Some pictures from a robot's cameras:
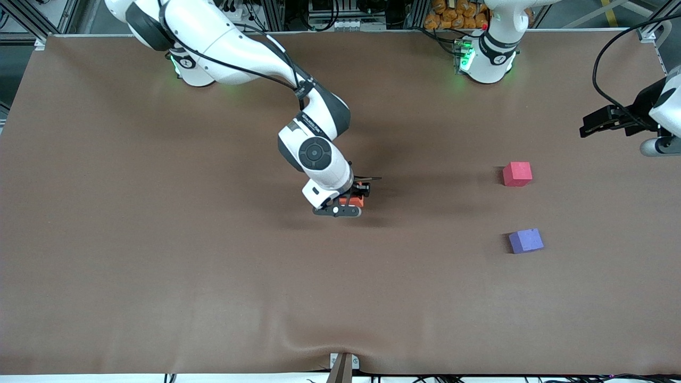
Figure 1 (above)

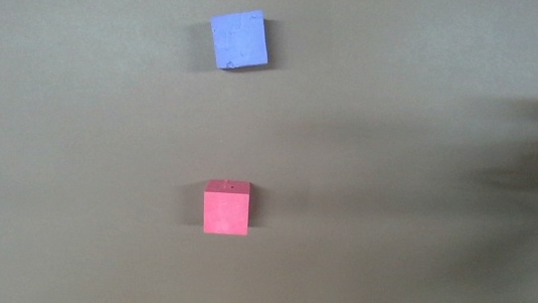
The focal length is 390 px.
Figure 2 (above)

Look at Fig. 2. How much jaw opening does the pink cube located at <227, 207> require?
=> 2.4in.
